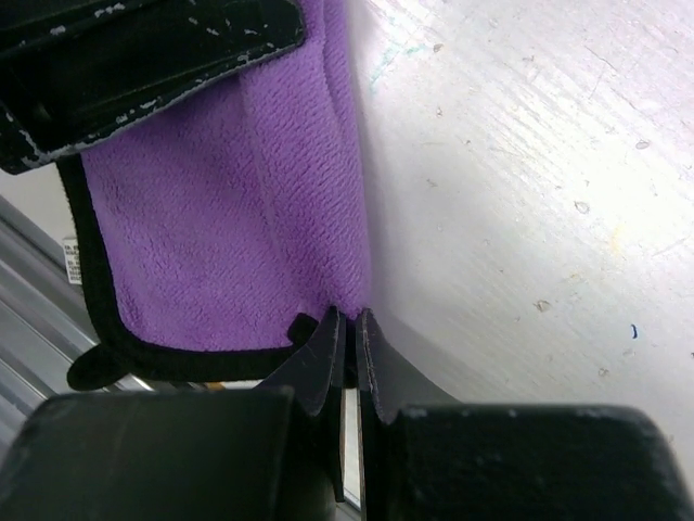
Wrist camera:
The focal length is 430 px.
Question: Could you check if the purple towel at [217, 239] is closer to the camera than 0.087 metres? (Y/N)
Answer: N

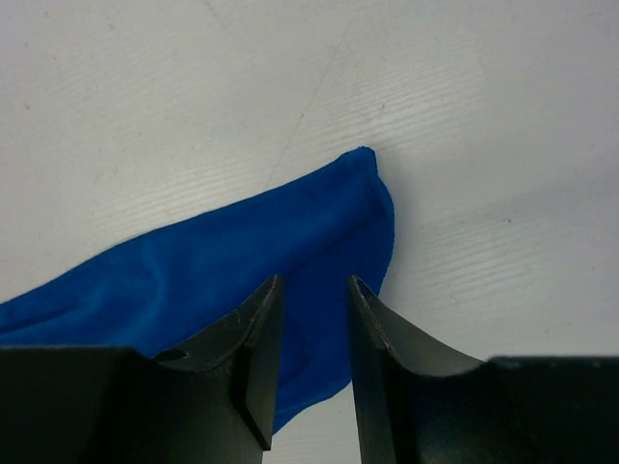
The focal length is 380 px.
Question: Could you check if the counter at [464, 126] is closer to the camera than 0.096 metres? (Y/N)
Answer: N

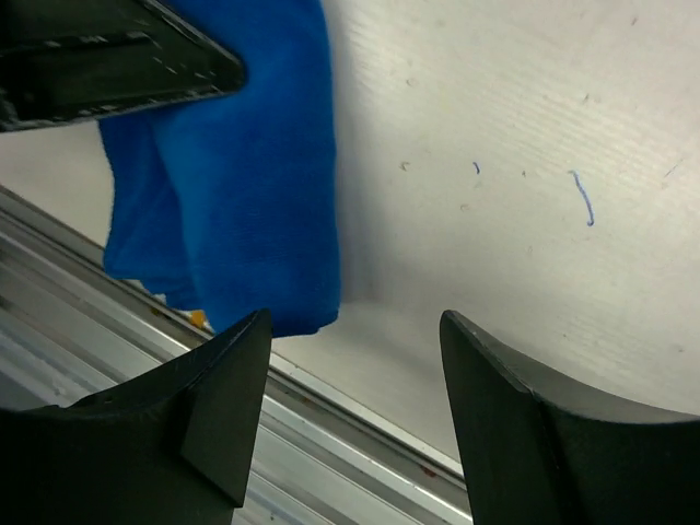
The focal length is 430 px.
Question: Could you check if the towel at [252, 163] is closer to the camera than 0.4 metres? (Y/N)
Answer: Y

